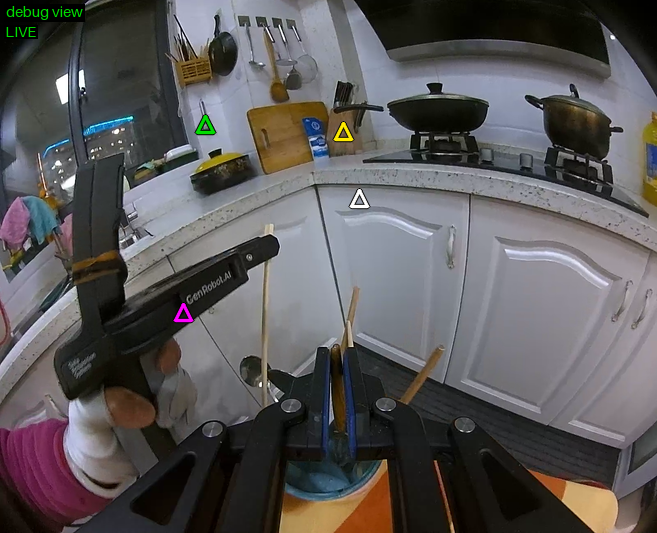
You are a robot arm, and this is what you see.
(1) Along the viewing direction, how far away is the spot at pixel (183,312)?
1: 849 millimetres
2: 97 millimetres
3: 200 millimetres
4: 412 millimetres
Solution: 2
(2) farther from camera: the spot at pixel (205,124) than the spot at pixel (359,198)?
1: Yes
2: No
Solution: 1
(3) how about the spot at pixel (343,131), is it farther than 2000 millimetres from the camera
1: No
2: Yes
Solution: 1
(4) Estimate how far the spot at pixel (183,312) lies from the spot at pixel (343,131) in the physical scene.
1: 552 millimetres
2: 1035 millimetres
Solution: 2
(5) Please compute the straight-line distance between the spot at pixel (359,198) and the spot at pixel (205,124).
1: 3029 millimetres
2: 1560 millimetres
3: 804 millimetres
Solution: 3
